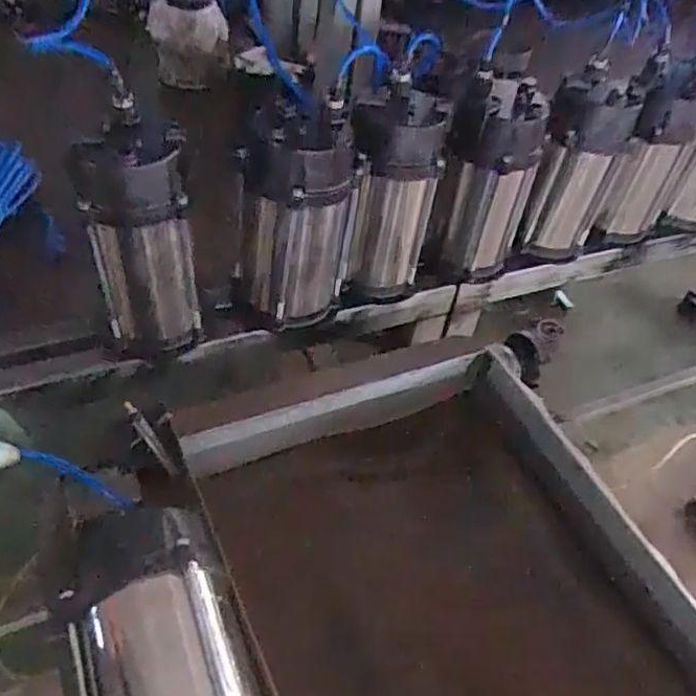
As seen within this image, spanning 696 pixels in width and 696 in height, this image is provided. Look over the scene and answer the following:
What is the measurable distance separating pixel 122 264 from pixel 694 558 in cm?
155.1

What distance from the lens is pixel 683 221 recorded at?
1.077 metres

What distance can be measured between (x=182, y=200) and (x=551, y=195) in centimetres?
52.1

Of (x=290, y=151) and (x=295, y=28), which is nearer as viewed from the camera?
(x=290, y=151)

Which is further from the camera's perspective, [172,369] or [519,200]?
[519,200]

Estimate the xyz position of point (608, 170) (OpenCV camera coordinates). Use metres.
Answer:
(0.356, -0.243, 0.903)

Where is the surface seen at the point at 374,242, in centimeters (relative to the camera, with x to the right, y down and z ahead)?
(3.5, -14.0, 87.4)

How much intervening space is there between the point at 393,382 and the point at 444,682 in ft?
1.160

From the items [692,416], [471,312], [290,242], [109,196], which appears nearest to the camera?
[109,196]

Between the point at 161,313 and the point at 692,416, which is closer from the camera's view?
the point at 161,313

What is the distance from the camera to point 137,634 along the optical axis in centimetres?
47.8

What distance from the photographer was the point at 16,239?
91.4cm

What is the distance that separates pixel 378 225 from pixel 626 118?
34.9 centimetres

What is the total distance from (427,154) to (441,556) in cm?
48.9

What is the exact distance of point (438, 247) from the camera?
3.200 ft

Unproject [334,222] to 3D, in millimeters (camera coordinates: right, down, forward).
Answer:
(-16, -144, 757)

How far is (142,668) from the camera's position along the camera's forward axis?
468mm

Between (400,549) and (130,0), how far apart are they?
1.162 metres

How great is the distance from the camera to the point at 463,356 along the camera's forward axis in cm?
86.2

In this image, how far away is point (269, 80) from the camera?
3.754 ft

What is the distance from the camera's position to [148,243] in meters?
0.682

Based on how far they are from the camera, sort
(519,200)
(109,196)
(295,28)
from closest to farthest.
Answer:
(109,196) < (519,200) < (295,28)

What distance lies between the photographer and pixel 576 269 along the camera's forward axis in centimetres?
103.3
